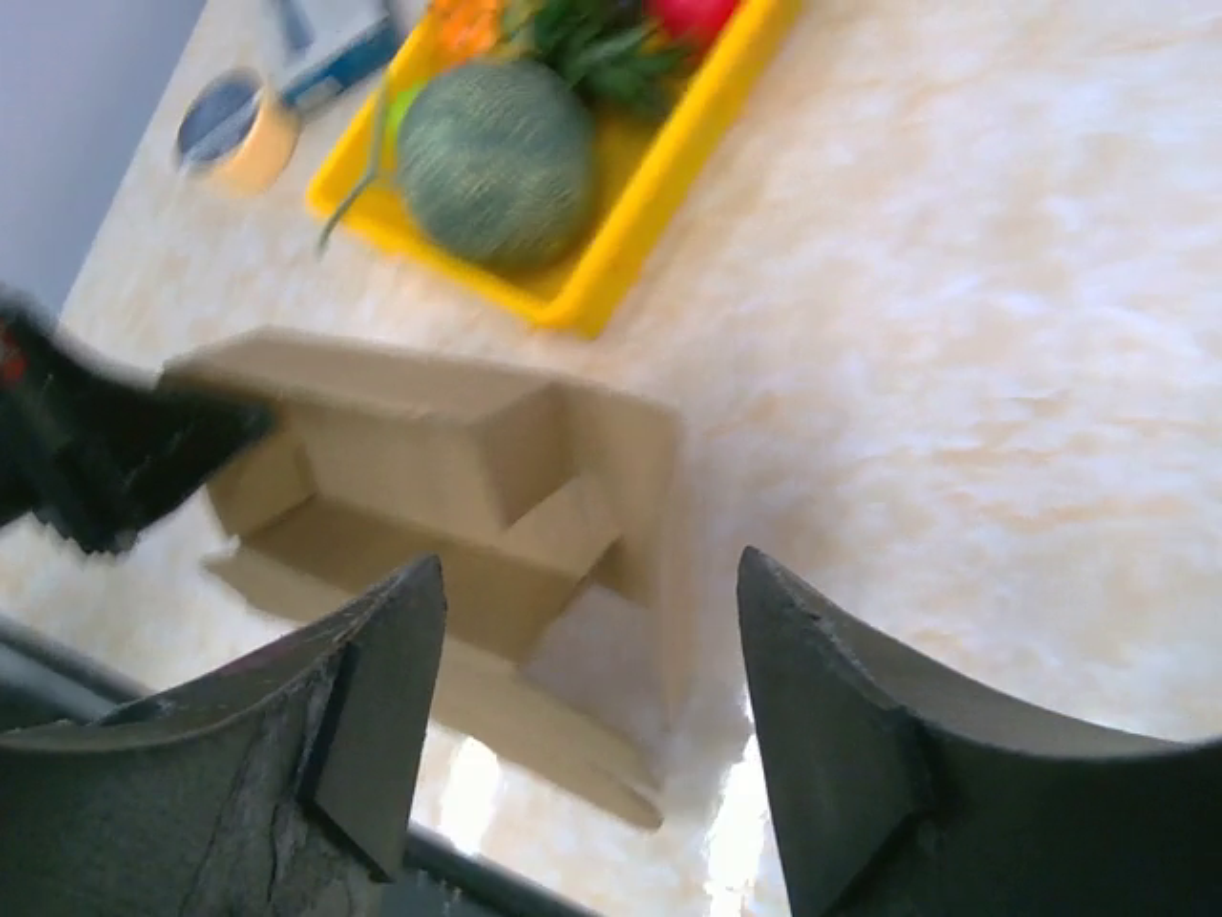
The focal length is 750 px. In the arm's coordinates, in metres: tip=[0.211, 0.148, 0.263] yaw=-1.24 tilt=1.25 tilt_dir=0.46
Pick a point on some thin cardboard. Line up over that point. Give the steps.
Thin cardboard: at (524, 476)
Where the gripper would land: (778, 670)
Offset right in the image ~ -0.055 m
Offset up in the image ~ 0.050 m
Image right, in the arm's axes = (cos(yaw), sin(yaw)) = (cos(-1.24), sin(-1.24)) = (0.325, -0.946)
Image up, in the arm's axes = (-sin(yaw), cos(yaw)) = (0.946, 0.325)
Move = offset right * image right + offset up * image up = -0.055 * (0.325, -0.946) + 0.050 * (0.946, 0.325) = (0.029, 0.068) m
Target = tip + move = (0.211, 0.148) + (0.029, 0.068) = (0.240, 0.216) m
Length of the move = sqrt(0.029**2 + 0.068**2) = 0.074 m
Lined up already (within 0.02 m)? 0.074 >= 0.02, so no
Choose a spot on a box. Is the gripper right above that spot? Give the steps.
Box: at (646, 167)
Where the gripper would land: (778, 670)
Offset right in the image ~ -0.042 m
Offset up in the image ~ 0.267 m
Image right, in the arm's axes = (cos(yaw), sin(yaw)) = (cos(-1.24), sin(-1.24)) = (0.325, -0.946)
Image up, in the arm's axes = (-sin(yaw), cos(yaw)) = (0.946, 0.325)
Move = offset right * image right + offset up * image up = -0.042 * (0.325, -0.946) + 0.267 * (0.946, 0.325) = (0.239, 0.127) m
Target = tip + move = (0.211, 0.148) + (0.239, 0.127) = (0.450, 0.275) m
Length of the move = sqrt(0.239**2 + 0.127**2) = 0.271 m
Lined up (within 0.02 m)? 0.271 >= 0.02, so no
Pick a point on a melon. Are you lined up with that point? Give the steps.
Melon: at (493, 144)
Where the gripper would land: (778, 670)
Offset right in the image ~ -0.113 m
Offset up in the image ~ 0.265 m
Image right, in the arm's axes = (cos(yaw), sin(yaw)) = (cos(-1.24), sin(-1.24)) = (0.325, -0.946)
Image up, in the arm's axes = (-sin(yaw), cos(yaw)) = (0.946, 0.325)
Move = offset right * image right + offset up * image up = -0.113 * (0.325, -0.946) + 0.265 * (0.946, 0.325) = (0.214, 0.193) m
Target = tip + move = (0.211, 0.148) + (0.214, 0.193) = (0.425, 0.341) m
Length of the move = sqrt(0.214**2 + 0.193**2) = 0.288 m
Lined up (within 0.02 m)? 0.288 >= 0.02, so no
